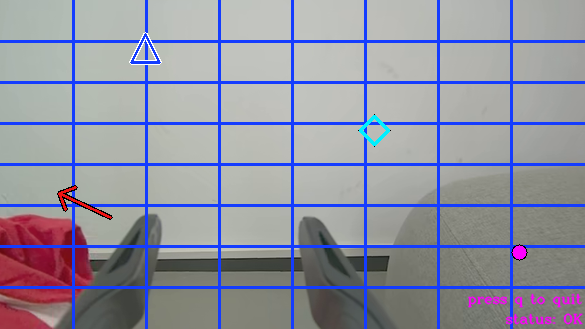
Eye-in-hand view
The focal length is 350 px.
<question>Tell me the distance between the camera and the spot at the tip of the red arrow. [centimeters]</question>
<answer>75.7 cm.</answer>
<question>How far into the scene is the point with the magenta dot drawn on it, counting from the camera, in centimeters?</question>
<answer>32.4 cm.</answer>
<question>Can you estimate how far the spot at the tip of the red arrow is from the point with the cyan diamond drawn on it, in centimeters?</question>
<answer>71.9 cm.</answer>
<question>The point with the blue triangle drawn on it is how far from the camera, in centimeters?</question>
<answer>62.9 cm.</answer>
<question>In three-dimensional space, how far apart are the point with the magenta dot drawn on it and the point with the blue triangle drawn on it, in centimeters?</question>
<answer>62.8 cm.</answer>
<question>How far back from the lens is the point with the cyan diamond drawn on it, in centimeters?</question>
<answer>68.5 cm.</answer>
